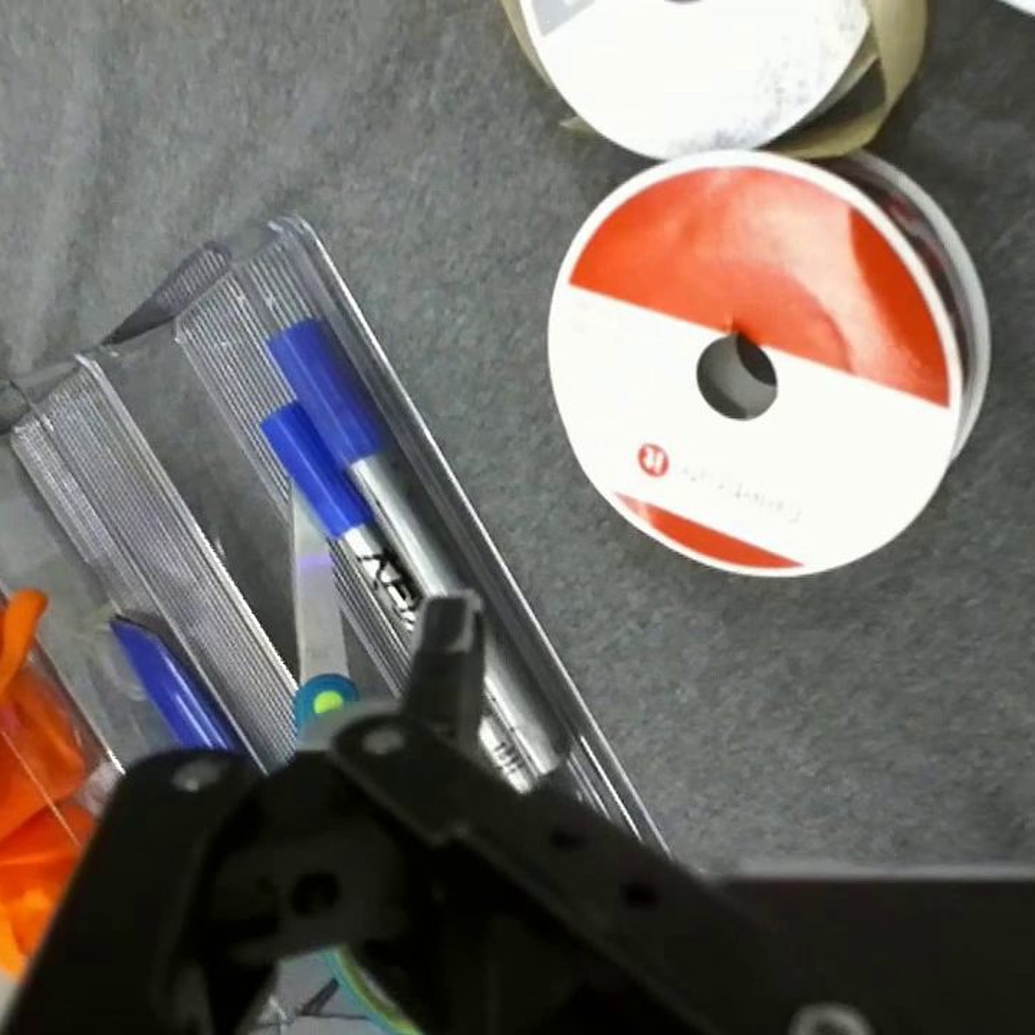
The true width of the round red-and-white ribbon spool is one hundred four millimetres.
The image puts the round red-and-white ribbon spool at a depth of two hundred thirty-five millimetres.
